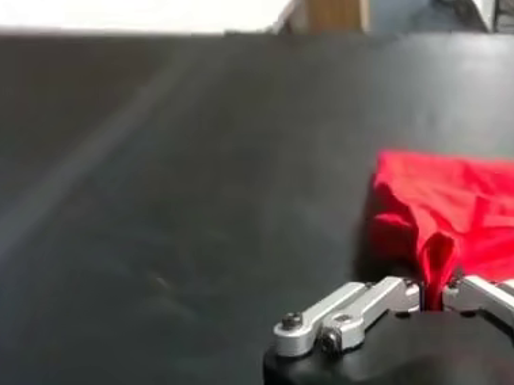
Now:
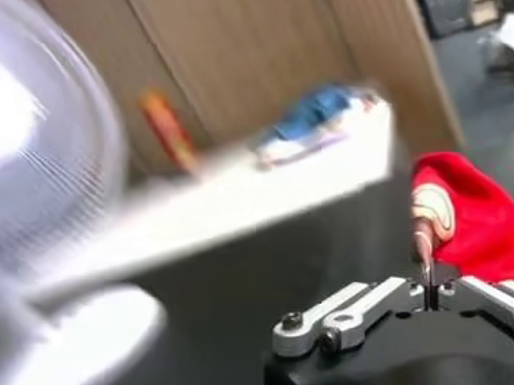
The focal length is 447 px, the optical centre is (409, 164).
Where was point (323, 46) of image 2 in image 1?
out of view
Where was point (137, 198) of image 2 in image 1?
out of view
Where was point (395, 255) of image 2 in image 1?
[219, 100]
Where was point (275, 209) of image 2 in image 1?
[119, 22]
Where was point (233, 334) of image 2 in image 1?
out of view
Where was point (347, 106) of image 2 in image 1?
out of view
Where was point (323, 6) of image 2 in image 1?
out of view
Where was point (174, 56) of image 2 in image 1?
out of view
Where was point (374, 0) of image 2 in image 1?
out of view
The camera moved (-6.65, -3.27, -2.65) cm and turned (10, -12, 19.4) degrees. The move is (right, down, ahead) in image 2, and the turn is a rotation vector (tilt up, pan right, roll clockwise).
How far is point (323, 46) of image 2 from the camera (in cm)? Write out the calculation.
Match in image 1: out of view, so can't triangulate
Depth by eye: about 133.2 cm
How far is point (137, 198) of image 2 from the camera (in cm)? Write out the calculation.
Match in image 1: out of view, so can't triangulate
Depth by eye: about 106.2 cm
